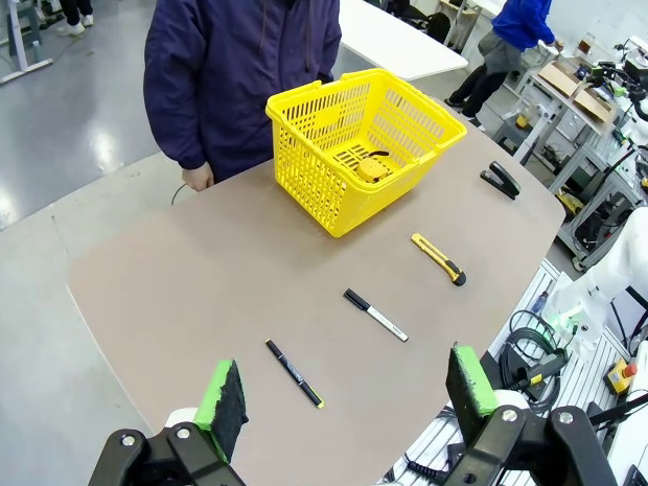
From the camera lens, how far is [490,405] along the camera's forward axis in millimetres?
98

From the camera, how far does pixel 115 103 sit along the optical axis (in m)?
2.093

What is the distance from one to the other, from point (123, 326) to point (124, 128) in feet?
6.189

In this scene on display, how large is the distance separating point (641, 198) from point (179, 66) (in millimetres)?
2319

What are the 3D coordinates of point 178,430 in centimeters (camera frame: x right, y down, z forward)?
(-4.4, 5.6, 9.9)

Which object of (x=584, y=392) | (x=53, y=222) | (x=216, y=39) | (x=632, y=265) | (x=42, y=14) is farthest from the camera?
(x=42, y=14)

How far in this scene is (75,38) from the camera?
8.092 ft

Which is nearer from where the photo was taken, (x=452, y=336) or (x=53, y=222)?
(x=452, y=336)

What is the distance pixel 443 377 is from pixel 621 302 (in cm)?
180.5

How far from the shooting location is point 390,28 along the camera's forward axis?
156.8cm

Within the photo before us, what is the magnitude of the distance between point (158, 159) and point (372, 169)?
149.7 centimetres

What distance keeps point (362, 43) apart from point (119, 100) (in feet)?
5.500

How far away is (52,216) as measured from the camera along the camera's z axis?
5.000ft

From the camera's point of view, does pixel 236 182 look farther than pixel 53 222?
No

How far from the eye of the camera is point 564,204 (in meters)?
2.408

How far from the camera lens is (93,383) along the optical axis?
3.883ft

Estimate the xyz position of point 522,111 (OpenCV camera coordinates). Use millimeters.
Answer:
(1608, -1068, 2665)

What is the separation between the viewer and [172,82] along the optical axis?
62.4cm

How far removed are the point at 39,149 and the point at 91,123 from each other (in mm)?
371

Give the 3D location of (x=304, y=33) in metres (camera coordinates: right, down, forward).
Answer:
(-0.039, -0.432, 0.703)

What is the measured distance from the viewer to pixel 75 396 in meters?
1.131

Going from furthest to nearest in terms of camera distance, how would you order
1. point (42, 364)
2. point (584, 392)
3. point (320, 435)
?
point (42, 364) → point (584, 392) → point (320, 435)

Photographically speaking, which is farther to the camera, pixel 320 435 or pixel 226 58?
pixel 226 58
